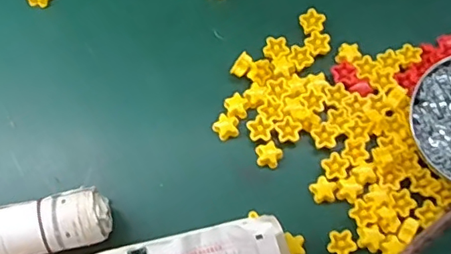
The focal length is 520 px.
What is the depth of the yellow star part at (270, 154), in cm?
52.3
